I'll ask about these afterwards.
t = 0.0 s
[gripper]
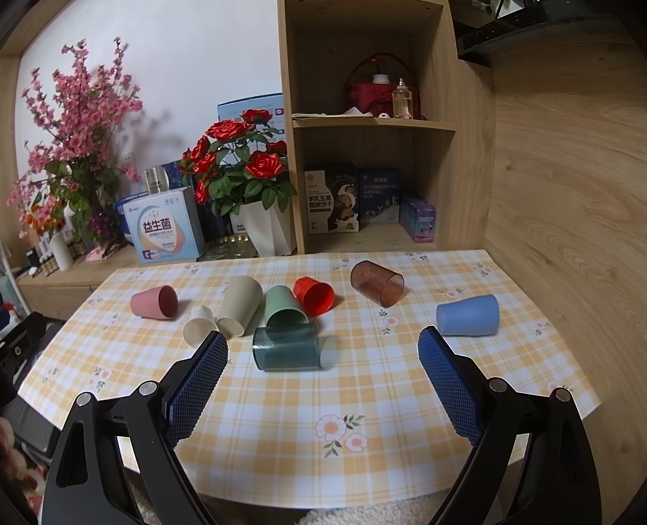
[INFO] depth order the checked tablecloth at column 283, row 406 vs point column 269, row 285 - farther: point column 269, row 285
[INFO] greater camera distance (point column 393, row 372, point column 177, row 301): point column 177, row 301
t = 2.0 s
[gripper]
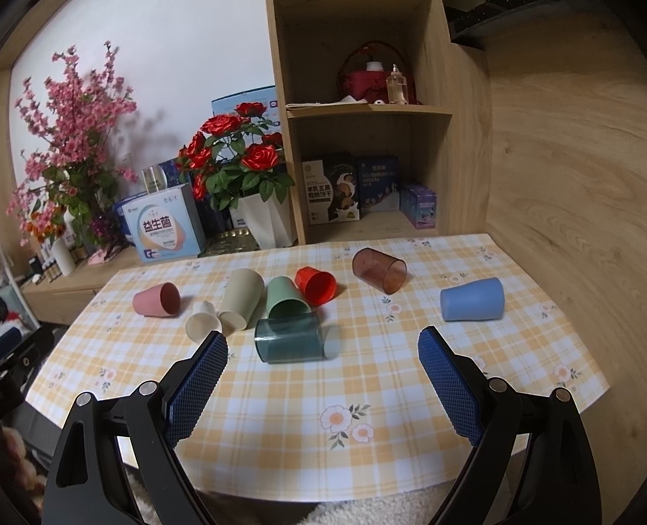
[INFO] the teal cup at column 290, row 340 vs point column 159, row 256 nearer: teal cup at column 290, row 340
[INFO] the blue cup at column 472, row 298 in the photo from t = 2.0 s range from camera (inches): 14.4
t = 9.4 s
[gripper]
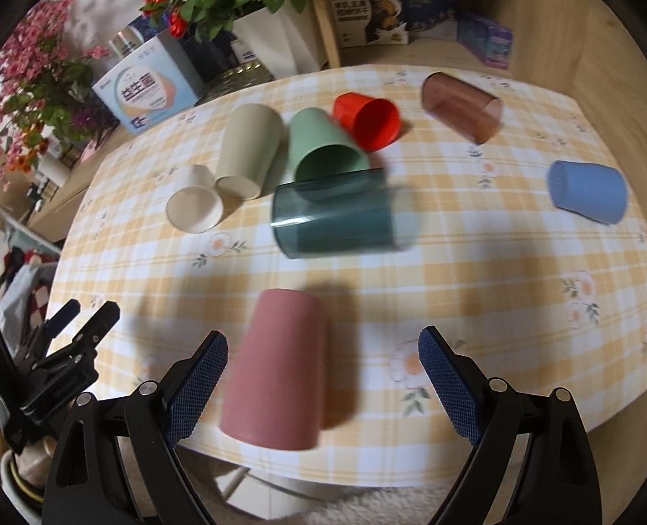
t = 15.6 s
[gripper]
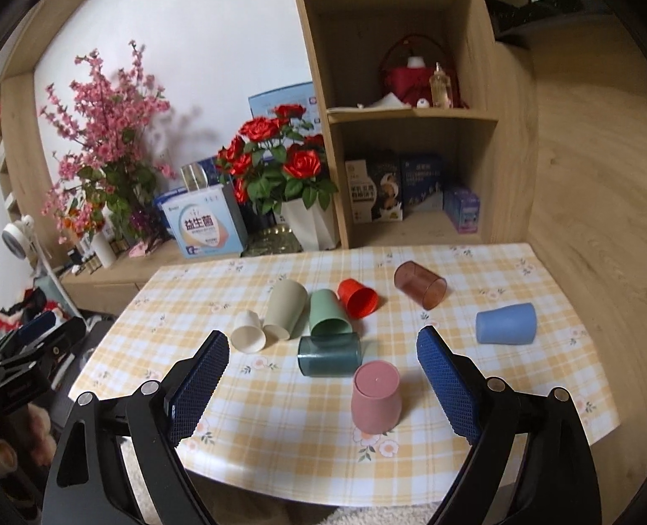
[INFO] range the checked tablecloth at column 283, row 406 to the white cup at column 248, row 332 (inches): 6.0
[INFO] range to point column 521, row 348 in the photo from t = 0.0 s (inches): 13.6
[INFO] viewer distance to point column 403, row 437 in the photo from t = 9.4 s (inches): 6.4
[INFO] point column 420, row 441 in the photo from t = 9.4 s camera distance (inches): 6.2
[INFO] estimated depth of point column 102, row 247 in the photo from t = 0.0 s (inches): 36.6
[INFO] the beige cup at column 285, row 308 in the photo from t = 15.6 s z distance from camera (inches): 18.5
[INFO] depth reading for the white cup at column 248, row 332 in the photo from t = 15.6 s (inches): 17.5
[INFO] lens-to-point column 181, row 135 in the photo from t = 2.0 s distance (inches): 33.4
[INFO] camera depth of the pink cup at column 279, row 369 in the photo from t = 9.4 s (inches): 5.6
